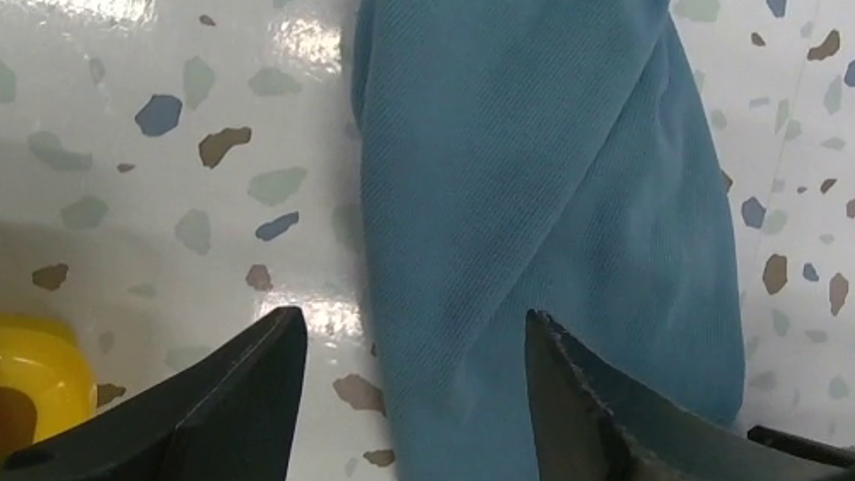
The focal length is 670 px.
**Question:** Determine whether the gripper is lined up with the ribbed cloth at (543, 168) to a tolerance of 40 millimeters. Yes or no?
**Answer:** no

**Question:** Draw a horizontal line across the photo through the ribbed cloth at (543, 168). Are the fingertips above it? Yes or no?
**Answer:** no

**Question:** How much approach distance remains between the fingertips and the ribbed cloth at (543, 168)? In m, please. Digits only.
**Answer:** 0.081

